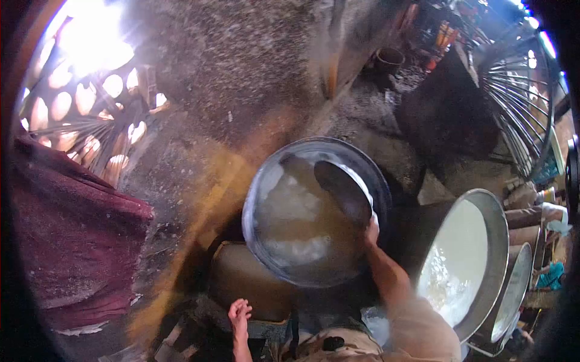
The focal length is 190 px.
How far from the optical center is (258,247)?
2.389 feet

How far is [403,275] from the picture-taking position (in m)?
0.351

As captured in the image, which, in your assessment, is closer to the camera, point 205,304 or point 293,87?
point 293,87

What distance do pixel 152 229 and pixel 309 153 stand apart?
2.233ft

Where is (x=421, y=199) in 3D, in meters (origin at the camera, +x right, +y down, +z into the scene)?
(0.953, 0.122, 1.186)

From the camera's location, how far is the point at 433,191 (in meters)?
1.131

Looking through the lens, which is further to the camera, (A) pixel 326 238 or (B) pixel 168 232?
(A) pixel 326 238

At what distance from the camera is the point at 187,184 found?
530 mm

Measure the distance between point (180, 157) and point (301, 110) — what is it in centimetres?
70.4

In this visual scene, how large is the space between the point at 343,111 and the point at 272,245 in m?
1.149

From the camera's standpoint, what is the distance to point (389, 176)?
134.8 centimetres

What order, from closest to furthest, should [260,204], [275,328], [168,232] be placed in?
[168,232]
[260,204]
[275,328]

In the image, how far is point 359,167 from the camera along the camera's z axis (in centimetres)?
78.9

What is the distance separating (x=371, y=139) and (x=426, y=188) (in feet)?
1.956

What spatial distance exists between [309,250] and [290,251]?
0.301 ft

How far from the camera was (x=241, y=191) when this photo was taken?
0.931 meters

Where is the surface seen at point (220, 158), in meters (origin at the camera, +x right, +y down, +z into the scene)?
(-0.267, -0.087, 0.616)

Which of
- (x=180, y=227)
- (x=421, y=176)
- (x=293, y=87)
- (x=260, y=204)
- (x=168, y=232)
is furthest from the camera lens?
(x=421, y=176)

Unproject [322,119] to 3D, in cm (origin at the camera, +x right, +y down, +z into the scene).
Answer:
(19.5, -47.5, 133.1)

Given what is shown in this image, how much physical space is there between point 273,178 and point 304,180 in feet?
0.447

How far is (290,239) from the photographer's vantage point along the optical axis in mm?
801

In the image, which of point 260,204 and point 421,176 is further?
point 421,176

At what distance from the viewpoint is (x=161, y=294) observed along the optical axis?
0.710 metres
